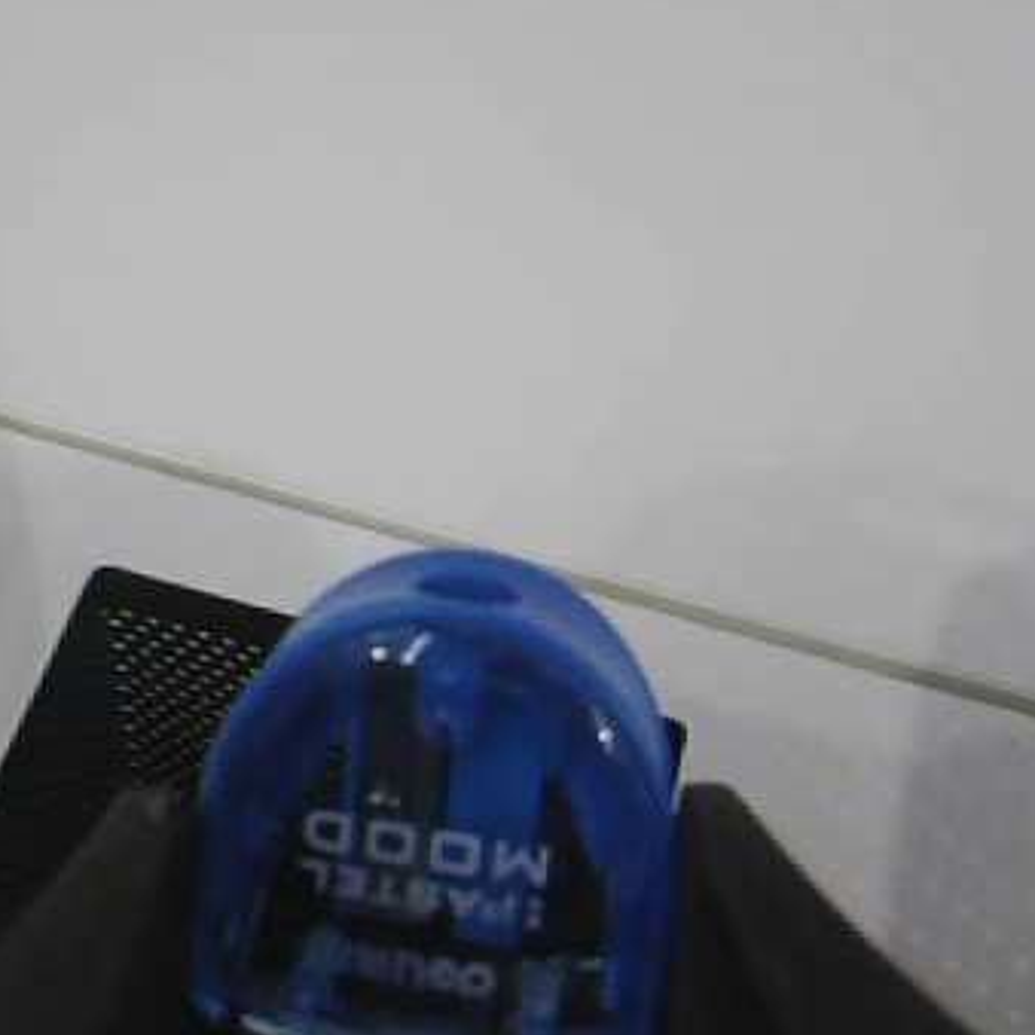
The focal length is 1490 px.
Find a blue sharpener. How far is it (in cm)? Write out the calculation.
Location: (432, 816)
Opposite edges: (199, 808), (675, 833)
Apparent size = √((675 - 199)² + (833 - 808)²) = 477 px
True size ≈ 3.5 cm
Distance from the camera = focal length × true size / apparent size = 1490 × 3.5 / 477 = 10.9 cm
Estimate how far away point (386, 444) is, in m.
0.33
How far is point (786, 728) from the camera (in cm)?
29.4
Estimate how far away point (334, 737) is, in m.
0.11
